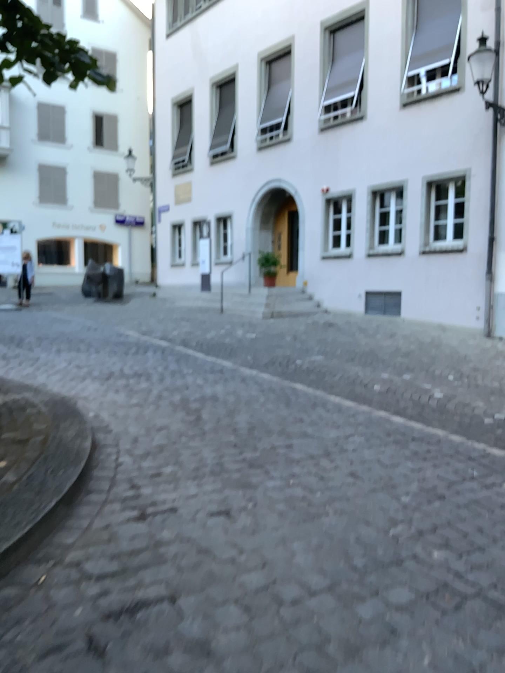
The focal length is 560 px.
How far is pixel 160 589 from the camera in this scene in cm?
219

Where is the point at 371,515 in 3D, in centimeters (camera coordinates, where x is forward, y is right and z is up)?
(311, 66, -103)

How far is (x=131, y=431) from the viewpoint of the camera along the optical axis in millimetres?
4262

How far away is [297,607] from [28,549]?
3.74 ft

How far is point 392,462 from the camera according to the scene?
13.5 ft

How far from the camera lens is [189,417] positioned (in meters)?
4.78

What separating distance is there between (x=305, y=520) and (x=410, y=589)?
70cm

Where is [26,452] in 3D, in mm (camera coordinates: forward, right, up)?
(3396, -1354, -741)

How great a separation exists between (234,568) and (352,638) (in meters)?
0.60

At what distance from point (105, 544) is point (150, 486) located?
2.47 ft

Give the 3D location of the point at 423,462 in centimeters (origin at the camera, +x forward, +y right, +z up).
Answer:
(419, 128, -99)

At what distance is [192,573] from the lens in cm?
234

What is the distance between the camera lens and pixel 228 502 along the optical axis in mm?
3123

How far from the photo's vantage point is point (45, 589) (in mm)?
2129

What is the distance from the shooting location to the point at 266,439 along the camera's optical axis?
14.4 feet

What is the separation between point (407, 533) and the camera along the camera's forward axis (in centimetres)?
293
